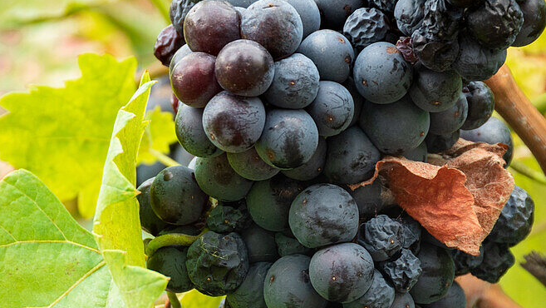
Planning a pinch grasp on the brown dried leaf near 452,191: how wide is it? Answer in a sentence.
In reality, the brown dried leaf near 452,191 is 0.026 metres wide.
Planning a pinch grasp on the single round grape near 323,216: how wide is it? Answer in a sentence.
In reality, the single round grape near 323,216 is 0.017 metres wide.
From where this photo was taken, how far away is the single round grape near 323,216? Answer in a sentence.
The z-distance from the camera to the single round grape near 323,216 is 0.289 metres.
